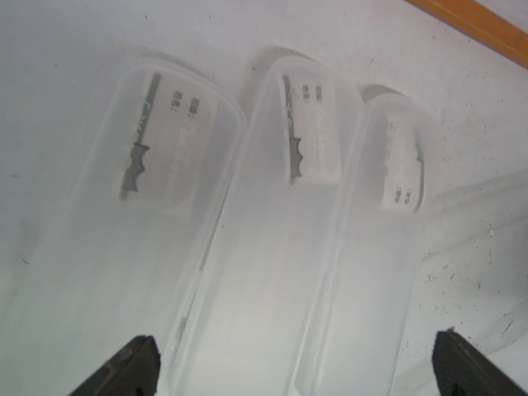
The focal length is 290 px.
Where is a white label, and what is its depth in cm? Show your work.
Location: (402, 182)
Edges: (400, 211), (406, 125)
Size in the image = √((406 - 400)² + (211 - 125)²) = 86 px
Real size ≈ 6.5 cm
Distance from the camera = focal length · real size / size in the image = 290 · 6.5 / 86 = 21.9 cm
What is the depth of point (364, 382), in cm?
22.5
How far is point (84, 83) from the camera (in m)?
0.16
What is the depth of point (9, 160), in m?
0.15
